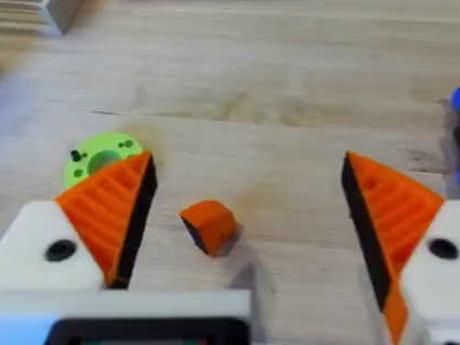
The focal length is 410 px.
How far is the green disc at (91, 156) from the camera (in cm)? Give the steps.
Actual span: about 7.9 cm
Edges: (64, 170), (132, 137)
Span in the image = sqrt((132 - 64)^2 + (170 - 137)^2) = 76 px
Distance from the camera = focal length * actual span / span in the image = 410 * 7.9 / 76 = 42.6 cm
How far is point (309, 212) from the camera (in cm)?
41.2
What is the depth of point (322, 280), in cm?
37.6
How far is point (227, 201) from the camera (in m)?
0.424
